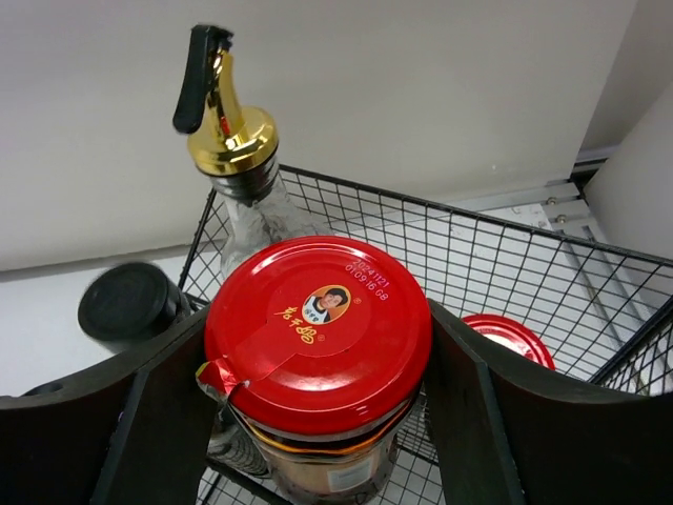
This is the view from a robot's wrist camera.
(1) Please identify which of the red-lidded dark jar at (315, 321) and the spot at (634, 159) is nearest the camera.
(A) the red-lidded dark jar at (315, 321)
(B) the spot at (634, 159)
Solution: (A) the red-lidded dark jar at (315, 321)
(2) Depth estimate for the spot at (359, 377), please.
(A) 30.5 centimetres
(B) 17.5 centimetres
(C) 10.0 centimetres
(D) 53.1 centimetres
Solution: (C) 10.0 centimetres
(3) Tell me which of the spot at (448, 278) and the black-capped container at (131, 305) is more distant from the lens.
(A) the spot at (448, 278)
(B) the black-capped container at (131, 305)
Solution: (A) the spot at (448, 278)
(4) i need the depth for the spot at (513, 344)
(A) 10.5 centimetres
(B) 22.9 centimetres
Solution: (B) 22.9 centimetres
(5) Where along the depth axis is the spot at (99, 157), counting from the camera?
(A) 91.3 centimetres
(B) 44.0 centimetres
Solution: (B) 44.0 centimetres
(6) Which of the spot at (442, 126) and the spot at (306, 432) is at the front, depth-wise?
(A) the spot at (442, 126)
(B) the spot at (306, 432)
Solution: (B) the spot at (306, 432)
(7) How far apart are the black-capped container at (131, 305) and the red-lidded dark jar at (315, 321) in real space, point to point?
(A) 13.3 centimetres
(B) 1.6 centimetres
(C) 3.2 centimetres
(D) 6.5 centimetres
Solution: (D) 6.5 centimetres
